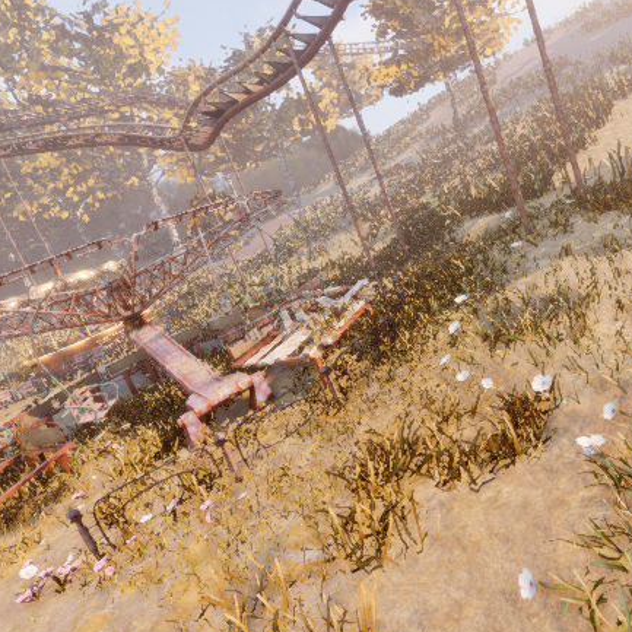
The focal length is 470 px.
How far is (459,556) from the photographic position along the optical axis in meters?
4.16

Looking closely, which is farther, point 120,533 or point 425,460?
point 120,533

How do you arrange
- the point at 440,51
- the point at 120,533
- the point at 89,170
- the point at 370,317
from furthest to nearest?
the point at 89,170 → the point at 440,51 → the point at 370,317 → the point at 120,533

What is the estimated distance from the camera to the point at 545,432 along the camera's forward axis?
5.42 m

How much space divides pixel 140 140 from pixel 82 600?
2705 cm

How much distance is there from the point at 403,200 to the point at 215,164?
3952cm

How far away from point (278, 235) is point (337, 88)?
1043 inches

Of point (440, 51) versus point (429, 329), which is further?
point (440, 51)

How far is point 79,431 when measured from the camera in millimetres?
13687

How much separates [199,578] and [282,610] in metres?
1.19

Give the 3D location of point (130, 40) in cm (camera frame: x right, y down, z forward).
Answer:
(-2287, -3445, 5866)

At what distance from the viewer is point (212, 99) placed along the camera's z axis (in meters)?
55.3

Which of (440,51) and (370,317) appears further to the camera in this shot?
(440,51)

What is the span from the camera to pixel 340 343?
433 inches

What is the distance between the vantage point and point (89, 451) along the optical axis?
11233mm

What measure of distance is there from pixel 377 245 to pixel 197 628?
949 inches

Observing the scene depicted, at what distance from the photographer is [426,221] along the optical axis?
20564mm

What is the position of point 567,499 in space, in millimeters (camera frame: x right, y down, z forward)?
(2292, 1665, 4156)

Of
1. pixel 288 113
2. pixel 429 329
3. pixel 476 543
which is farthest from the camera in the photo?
pixel 288 113

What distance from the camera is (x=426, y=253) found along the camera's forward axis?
57.6 ft

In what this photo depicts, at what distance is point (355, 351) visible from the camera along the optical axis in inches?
382

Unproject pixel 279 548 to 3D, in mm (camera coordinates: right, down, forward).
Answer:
(-370, 2479, 5147)

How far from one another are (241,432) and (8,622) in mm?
3768
